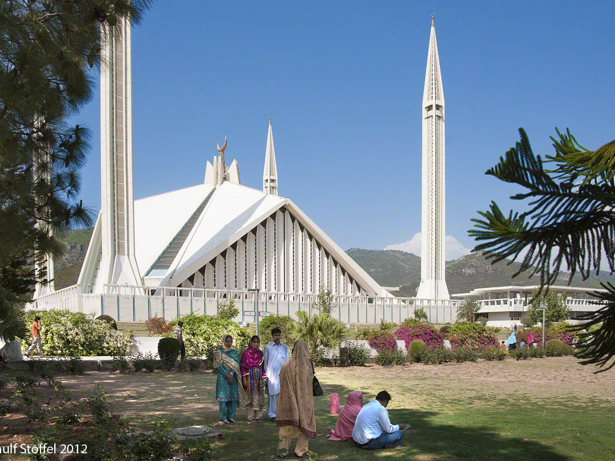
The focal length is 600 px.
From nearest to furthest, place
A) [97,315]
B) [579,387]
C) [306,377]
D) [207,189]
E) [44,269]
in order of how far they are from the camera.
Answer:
[306,377], [579,387], [44,269], [97,315], [207,189]

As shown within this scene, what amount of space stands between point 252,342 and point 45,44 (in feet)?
12.0

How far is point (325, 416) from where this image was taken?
7.19 m

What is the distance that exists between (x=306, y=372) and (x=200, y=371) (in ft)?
23.1

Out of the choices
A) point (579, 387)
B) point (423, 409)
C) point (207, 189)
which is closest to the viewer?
point (423, 409)

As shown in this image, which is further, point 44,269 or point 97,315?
point 97,315

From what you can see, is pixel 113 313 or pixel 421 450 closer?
pixel 421 450

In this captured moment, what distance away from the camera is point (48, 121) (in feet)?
21.2

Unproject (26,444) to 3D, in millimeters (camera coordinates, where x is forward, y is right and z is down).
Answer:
(5015, -2377, 1806)

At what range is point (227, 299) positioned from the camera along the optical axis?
2674cm

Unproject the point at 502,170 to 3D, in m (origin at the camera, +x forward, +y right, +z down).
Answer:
(2.34, 0.77, -0.23)

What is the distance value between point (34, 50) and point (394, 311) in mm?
31158

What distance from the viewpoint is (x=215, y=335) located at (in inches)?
549

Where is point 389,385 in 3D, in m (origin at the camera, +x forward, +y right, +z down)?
(10.32, 1.43, 2.69)

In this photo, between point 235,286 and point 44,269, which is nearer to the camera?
point 44,269

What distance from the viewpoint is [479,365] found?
14.8 m

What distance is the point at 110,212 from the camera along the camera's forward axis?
2530 centimetres

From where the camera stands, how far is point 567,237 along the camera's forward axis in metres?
2.36

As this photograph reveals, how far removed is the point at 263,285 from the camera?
33.5m

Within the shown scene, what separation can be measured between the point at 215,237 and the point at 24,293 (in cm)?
1182

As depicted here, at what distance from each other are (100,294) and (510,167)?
868 inches

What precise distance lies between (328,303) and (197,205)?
64.1 feet

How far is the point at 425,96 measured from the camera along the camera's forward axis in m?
37.6
